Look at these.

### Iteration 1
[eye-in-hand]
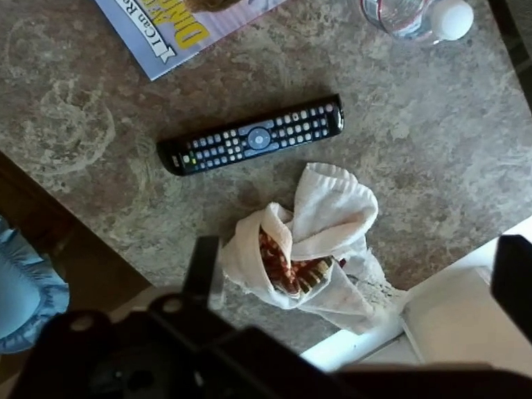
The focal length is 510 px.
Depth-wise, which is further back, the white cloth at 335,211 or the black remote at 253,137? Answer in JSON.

{"answer": "white cloth"}


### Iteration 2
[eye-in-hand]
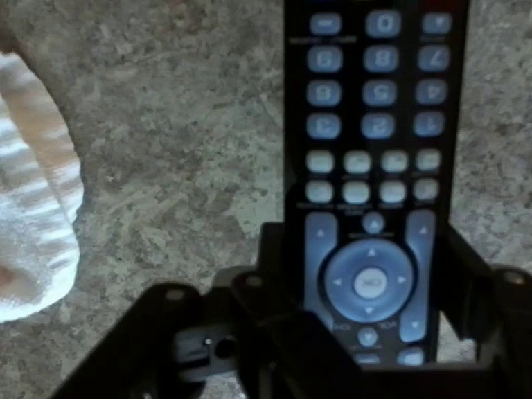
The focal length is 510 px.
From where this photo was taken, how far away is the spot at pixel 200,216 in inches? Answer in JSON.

{"answer_in": 9.3}

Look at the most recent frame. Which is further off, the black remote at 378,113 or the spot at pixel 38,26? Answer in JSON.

{"answer": "spot at pixel 38,26"}


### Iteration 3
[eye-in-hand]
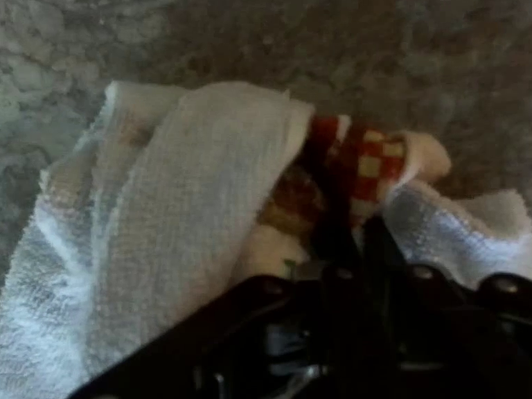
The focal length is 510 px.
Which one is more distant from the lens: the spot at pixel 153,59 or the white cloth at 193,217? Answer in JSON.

{"answer": "spot at pixel 153,59"}

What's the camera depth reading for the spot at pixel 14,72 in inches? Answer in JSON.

{"answer_in": 7.3}

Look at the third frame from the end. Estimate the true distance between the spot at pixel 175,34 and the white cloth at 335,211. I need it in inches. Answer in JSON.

{"answer_in": 11.3}

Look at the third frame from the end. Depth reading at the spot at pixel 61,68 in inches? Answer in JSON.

{"answer_in": 20.0}

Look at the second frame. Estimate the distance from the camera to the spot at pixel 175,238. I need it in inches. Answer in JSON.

{"answer_in": 9.6}

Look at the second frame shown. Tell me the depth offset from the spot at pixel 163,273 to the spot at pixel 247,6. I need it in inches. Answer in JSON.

{"answer_in": -2.2}

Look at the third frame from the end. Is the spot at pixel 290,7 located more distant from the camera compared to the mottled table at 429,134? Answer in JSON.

{"answer": false}

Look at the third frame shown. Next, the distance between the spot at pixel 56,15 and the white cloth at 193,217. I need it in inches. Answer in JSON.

{"answer_in": 4.0}

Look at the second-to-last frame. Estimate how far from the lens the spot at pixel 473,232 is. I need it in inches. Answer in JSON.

{"answer_in": 9.1}

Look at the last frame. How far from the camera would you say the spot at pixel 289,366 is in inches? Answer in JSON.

{"answer_in": 4.9}

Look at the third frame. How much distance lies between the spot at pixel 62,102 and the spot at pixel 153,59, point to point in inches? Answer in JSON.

{"answer_in": 1.5}

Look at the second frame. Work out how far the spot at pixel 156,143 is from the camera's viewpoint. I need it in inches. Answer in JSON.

{"answer_in": 8.8}

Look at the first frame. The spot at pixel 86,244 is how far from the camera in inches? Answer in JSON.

{"answer_in": 49.1}

